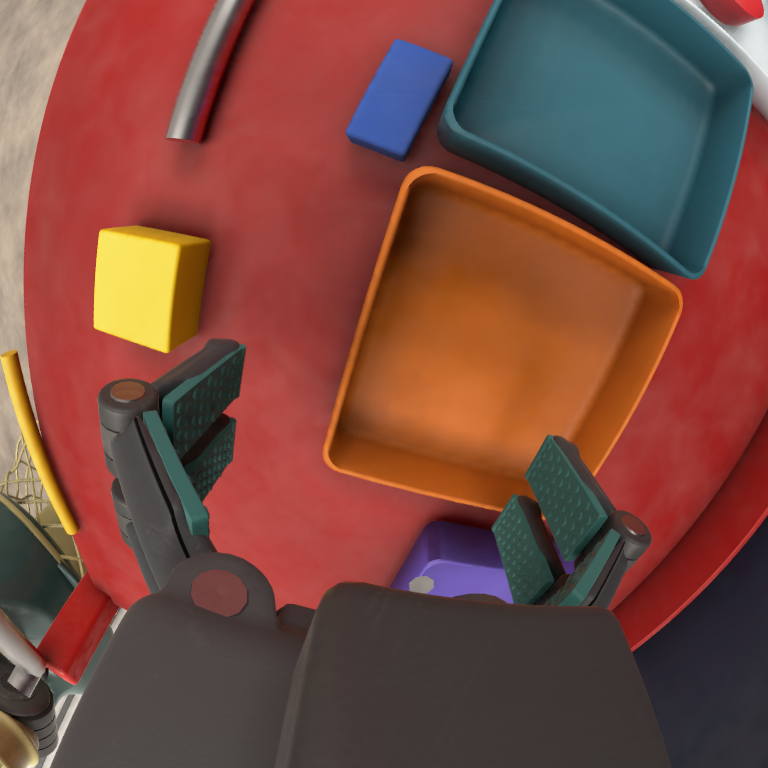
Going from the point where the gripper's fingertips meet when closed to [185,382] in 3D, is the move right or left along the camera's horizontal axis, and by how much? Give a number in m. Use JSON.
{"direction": "left", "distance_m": 0.052}

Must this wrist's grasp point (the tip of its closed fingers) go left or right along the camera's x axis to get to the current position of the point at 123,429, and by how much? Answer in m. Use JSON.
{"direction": "left", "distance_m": 0.059}

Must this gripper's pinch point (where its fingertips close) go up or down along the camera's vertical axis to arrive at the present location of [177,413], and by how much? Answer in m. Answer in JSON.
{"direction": "up", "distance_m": 0.017}

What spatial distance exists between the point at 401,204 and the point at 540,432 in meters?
0.136

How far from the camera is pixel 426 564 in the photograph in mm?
186

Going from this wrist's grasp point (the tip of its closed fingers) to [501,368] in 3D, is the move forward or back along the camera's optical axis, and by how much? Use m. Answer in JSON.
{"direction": "forward", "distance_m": 0.037}

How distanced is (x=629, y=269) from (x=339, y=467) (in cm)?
15.5

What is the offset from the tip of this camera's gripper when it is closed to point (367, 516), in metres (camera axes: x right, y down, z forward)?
(-0.010, 0.057, 0.083)

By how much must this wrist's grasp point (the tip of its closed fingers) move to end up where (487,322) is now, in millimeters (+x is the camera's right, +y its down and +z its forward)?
(47, -52, 28)

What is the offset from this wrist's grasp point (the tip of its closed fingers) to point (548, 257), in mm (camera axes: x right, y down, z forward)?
(74, -81, 14)

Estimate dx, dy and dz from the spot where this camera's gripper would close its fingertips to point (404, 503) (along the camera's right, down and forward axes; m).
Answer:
(0.012, 0.047, 0.077)

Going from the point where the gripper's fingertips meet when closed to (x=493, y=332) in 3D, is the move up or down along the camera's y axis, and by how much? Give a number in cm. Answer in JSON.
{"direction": "up", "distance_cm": 4.8}

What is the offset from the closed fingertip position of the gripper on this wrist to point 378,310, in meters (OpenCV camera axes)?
(-0.003, -0.057, 0.028)

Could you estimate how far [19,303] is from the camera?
100.9 cm

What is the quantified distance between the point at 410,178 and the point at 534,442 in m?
0.146

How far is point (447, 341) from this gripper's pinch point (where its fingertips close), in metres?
0.062

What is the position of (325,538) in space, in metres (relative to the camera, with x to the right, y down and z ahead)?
(-0.039, 0.102, 0.227)

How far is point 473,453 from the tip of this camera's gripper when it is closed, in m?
0.076

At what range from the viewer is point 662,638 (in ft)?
0.764

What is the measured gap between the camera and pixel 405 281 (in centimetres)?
15.7
